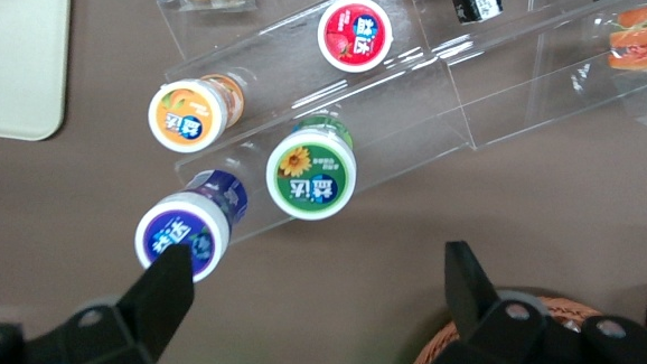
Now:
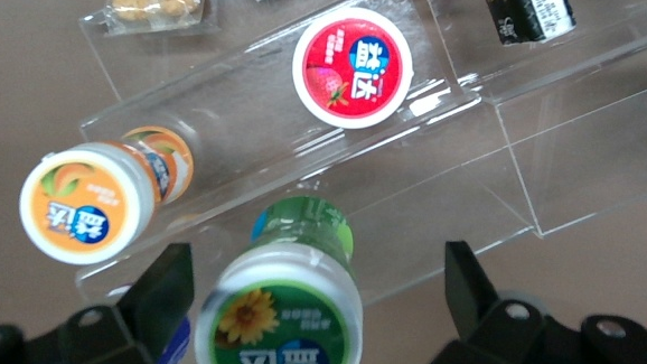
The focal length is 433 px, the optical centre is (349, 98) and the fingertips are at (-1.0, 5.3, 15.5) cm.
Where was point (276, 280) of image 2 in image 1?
[310, 142]
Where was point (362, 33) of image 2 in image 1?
[361, 12]
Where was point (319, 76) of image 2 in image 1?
[334, 39]
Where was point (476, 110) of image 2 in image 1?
[434, 64]
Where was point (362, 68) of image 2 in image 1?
[360, 35]
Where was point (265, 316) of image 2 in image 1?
[304, 161]
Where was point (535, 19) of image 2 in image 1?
[475, 6]
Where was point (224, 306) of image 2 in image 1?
[282, 155]
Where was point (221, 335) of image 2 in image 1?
[280, 171]
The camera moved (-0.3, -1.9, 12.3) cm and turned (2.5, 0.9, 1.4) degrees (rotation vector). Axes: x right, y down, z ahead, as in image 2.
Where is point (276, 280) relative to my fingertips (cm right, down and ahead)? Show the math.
Same point in image 1: (310, 142)
Lens distortion: small
Without the rotation = (310, 142) rotated by (-2.5, -0.9, -1.4) degrees = (304, 162)
Parallax in y = 162 - 280 = -118 px
Pixels from centre = 162 - 98 = 64 px
Depth = (focal length * move down - pixels from centre * move ahead) / parallax = (433 * (-1.9) - 64 * 12.3) / (-118) = (-822.7 - 787.2) / (-118) = -1609.9 / (-118) = 13.6 cm
Right of the camera = (x - centre x) * depth / focal length = (276 - 349) * 13.6 / 433 = -2.3 cm
Down from the camera = (y - centre y) * depth / focal length = (280 - 98) * 13.6 / 433 = 5.7 cm
Offset = (right, down, depth) - fingertips = (-2.3, 5.7, 13.6) - (-1.0, 5.3, 15.5) = (-1.3, 0.4, -1.9) cm
Is that point where the fingertips would close? yes
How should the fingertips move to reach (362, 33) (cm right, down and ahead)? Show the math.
Same point in image 1: (361, 12)
Lens distortion: small, but the shift is too small to rely on once the turn is undone
Depth by eye ~ 19.4 cm
Right of the camera = (x - centre x) * depth / focal length = (362 - 349) * 19.4 / 433 = 0.6 cm
Down from the camera = (y - centre y) * depth / focal length = (33 - 98) * 19.4 / 433 = -2.9 cm
Offset = (right, down, depth) - fingertips = (0.6, -2.9, 19.4) - (-1.0, 5.3, 15.5) = (1.6, -8.2, 3.9) cm
Is that point where the fingertips would close? no
